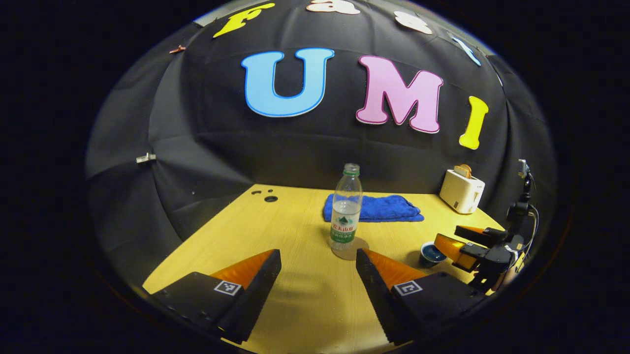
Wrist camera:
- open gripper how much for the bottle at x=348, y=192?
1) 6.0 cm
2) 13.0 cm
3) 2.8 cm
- 1)
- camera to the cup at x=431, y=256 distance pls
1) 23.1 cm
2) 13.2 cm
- 1)
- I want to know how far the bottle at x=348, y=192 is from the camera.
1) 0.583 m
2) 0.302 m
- 2)
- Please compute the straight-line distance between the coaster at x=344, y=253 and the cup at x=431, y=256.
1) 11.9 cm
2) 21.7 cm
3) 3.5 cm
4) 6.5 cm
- 2)
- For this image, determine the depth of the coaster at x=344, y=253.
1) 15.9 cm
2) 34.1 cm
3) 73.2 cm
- 2)
